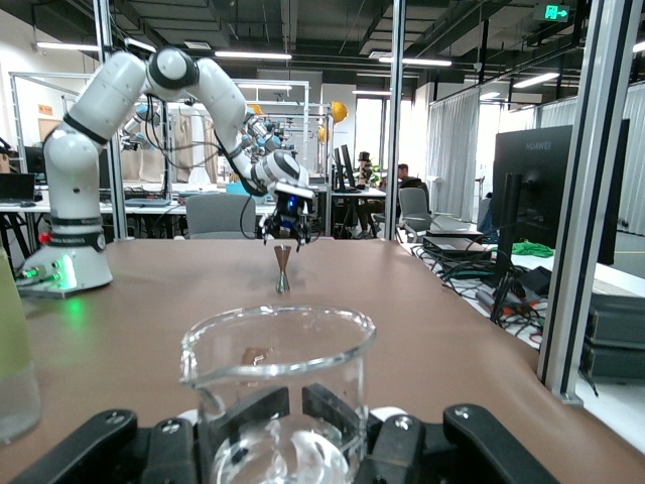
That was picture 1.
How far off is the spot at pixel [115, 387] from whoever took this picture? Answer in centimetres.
58.8 cm
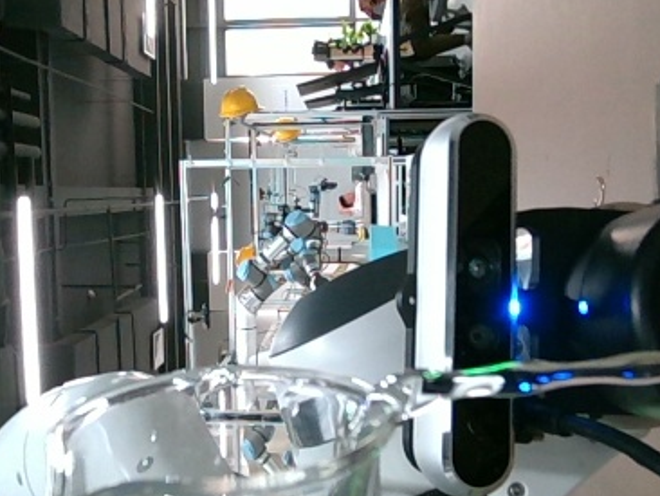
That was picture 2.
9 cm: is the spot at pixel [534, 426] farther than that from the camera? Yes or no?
yes
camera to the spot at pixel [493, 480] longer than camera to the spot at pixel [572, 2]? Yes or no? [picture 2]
no
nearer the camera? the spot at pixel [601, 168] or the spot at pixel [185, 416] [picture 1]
the spot at pixel [185, 416]
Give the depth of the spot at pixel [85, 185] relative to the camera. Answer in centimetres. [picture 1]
94.2 cm
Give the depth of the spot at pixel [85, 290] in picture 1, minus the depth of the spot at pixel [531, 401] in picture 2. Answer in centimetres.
81.0 cm
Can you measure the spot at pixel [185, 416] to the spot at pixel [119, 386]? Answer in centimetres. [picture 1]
56.0 cm
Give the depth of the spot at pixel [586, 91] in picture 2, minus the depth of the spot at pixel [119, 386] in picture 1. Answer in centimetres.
13.5 cm
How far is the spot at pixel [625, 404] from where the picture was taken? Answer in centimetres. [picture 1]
58.7 cm
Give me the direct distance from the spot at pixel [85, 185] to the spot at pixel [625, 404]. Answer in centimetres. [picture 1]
116.6 cm
